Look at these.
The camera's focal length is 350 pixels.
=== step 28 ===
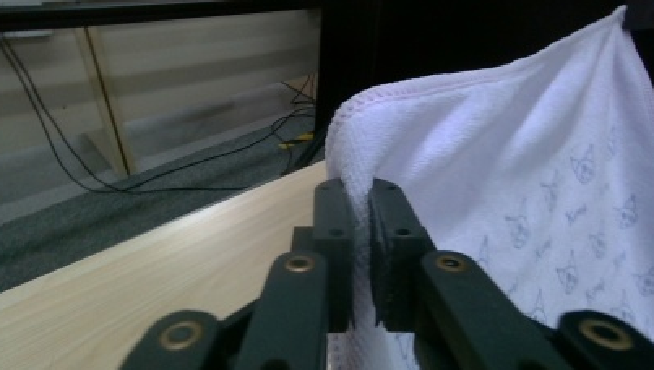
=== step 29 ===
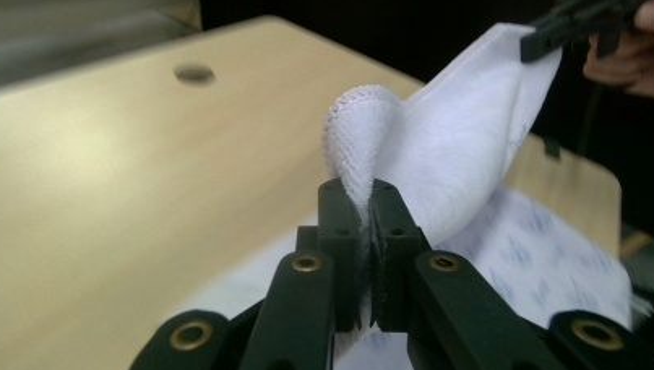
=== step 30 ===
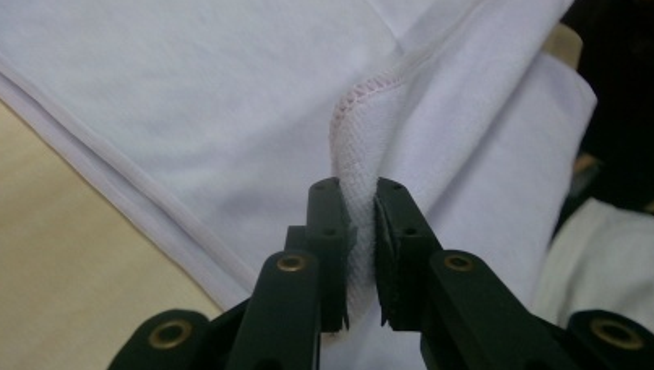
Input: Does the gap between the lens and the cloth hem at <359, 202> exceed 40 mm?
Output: Yes.
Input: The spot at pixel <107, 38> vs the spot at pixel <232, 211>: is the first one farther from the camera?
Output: Yes.
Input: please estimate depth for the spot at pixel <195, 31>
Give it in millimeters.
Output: 230
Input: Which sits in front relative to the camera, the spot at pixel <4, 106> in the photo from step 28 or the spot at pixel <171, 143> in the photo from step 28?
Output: spot at pixel <4, 106> in the photo from step 28
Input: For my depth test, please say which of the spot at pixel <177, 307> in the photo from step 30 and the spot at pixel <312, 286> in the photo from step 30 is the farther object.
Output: spot at pixel <177, 307> in the photo from step 30
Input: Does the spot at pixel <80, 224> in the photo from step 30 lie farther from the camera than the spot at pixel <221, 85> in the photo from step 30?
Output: No.
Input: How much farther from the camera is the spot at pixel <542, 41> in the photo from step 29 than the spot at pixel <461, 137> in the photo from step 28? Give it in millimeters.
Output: 121
